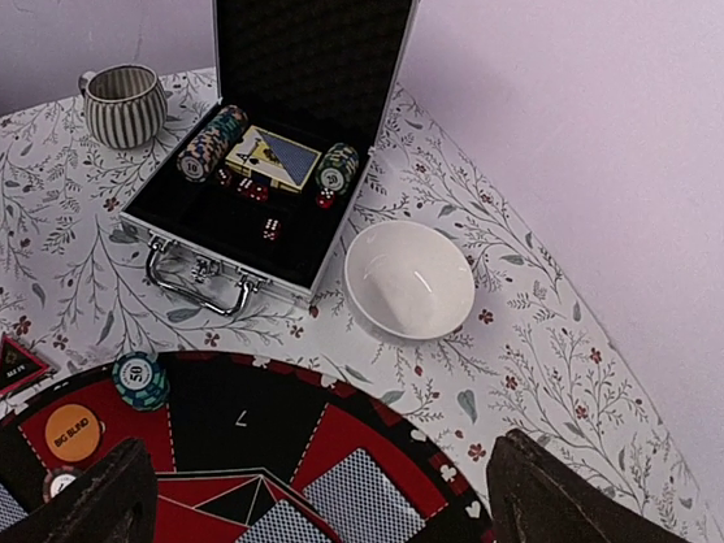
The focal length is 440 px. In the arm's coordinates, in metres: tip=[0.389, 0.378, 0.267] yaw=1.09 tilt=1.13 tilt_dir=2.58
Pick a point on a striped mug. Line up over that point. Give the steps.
Striped mug: at (125, 103)
Where the gripper would land: (270, 517)
Gap right in the image ≈ -0.179 m
Gap up in the image ≈ 0.374 m
Image right, in the arm's axes = (cos(yaw), sin(yaw)) = (cos(1.09), sin(1.09)) = (0.462, 0.887)
Image up, in the arm's axes = (-sin(yaw), cos(yaw)) = (-0.887, 0.462)
Move = gap right × image right + gap up × image up = -0.179 × (0.462, 0.887) + 0.374 × (-0.887, 0.462) = (-0.414, 0.014) m
Target = tip + move = (0.389, 0.378) + (-0.414, 0.014) = (-0.025, 0.392) m
Distance to move = √((-0.414)² + 0.014²) = 0.414 m
Lined up before the move (within 0.02 m)? 0.414 ≥ 0.02, so no
